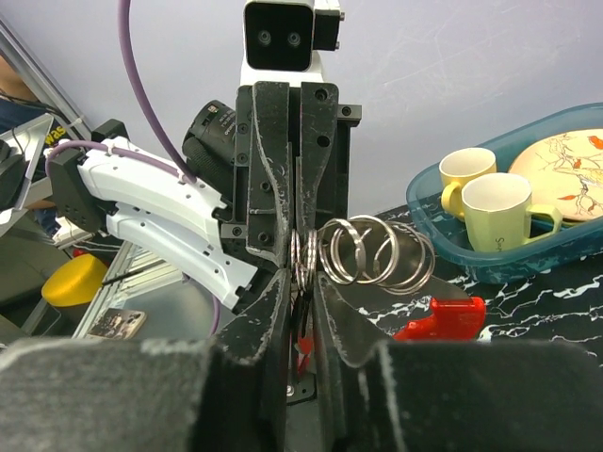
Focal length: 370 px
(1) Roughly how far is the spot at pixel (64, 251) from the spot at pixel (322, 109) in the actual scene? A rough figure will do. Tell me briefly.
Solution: Roughly 3003 mm.
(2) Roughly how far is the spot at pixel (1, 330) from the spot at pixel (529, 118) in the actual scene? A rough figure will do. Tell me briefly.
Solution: Roughly 2473 mm.
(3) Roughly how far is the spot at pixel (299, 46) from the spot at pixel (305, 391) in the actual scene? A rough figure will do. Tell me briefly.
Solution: Roughly 421 mm.
